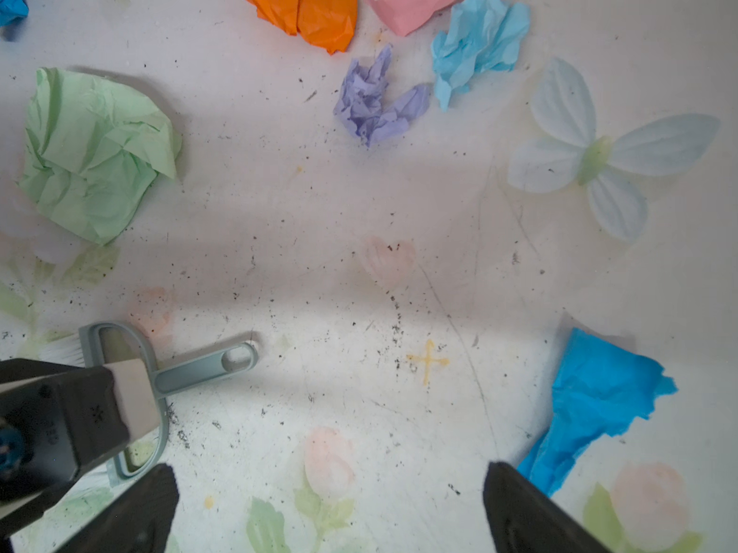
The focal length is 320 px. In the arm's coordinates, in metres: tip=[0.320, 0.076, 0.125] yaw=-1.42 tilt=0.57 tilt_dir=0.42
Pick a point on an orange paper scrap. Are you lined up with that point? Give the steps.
Orange paper scrap: at (324, 20)
Spot straight below the gripper: (356, 396)
Gap right in the picture ≈ -0.018 m
Gap up in the picture ≈ 0.234 m
Picture right, in the arm's axes = (cos(yaw), sin(yaw)) = (cos(-1.42), sin(-1.42)) = (0.150, -0.989)
Picture up, in the arm's axes = (-sin(yaw), cos(yaw)) = (0.989, 0.150)
Move = gap right × picture right + gap up × picture up = -0.018 × (0.150, -0.989) + 0.234 × (0.989, 0.150) = (0.229, 0.053) m
Target = tip + move = (0.320, 0.076) + (0.229, 0.053) = (0.549, 0.129) m
Length of the move = √(0.229² + 0.053²) = 0.235 m
Lined up (within 0.02 m)? 0.235 ≥ 0.02, so no
